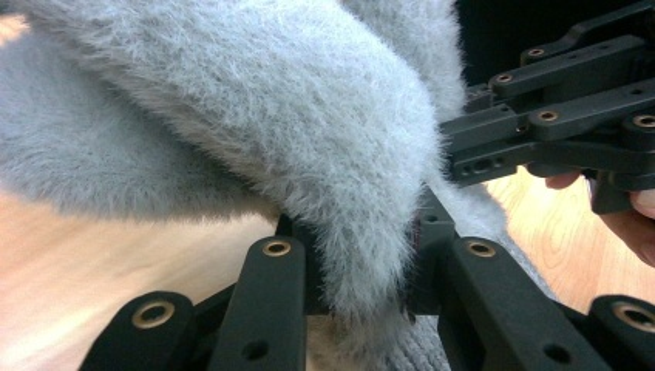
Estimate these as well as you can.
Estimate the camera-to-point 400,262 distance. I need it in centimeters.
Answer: 7.8 cm
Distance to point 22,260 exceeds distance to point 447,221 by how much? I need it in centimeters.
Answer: 10.7 cm
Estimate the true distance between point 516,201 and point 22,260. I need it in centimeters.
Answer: 39.2 cm
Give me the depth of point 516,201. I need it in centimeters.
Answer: 33.6 cm
